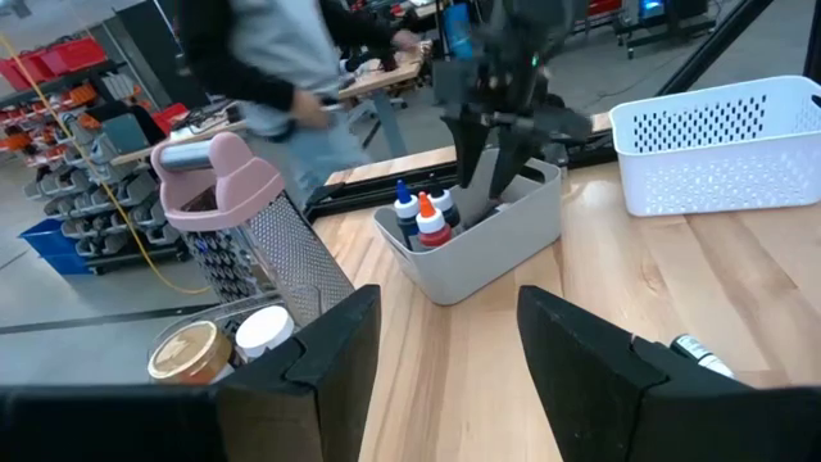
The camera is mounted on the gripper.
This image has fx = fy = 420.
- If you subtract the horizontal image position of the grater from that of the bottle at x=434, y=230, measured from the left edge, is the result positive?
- yes
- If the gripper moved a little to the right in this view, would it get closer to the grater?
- no
